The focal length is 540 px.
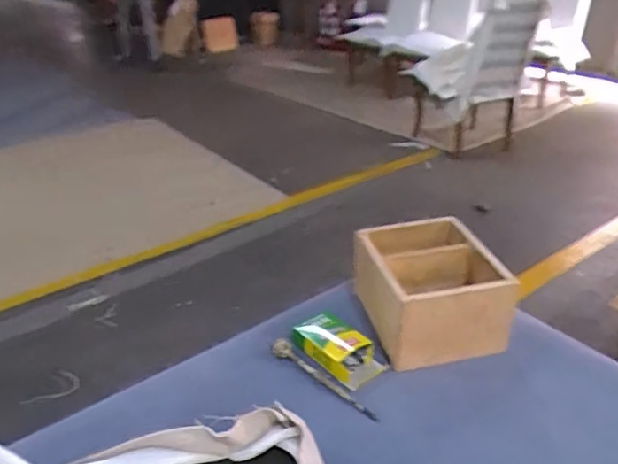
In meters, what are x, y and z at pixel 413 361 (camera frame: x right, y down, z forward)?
(0.156, 0.195, 0.808)

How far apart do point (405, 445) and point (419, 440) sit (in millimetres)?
20

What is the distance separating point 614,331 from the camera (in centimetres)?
199.5

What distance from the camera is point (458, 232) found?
94.2 cm

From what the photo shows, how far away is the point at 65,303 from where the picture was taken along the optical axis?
2.225 metres

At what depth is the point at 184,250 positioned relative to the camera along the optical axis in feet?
8.627

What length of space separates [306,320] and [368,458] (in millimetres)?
253

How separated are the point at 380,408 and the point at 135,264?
208.2cm

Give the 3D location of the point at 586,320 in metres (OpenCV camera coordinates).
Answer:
(1.066, 0.342, 2.064)

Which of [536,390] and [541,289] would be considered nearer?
[536,390]

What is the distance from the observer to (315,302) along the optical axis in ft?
3.158

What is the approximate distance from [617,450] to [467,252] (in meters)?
0.347

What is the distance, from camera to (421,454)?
68.8cm

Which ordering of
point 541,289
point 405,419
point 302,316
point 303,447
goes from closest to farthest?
1. point 303,447
2. point 405,419
3. point 302,316
4. point 541,289

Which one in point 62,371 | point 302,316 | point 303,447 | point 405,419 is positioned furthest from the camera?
point 62,371

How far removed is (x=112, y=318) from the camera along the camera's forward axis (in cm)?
220.5

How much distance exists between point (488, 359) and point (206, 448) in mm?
445

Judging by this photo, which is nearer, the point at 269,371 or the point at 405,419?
the point at 405,419

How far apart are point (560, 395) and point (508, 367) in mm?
79

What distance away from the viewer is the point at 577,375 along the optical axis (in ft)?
2.557

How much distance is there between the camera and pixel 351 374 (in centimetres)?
81.7

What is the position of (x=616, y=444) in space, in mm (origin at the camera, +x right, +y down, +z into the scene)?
(397, 274, 694)

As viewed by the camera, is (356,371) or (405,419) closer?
(405,419)
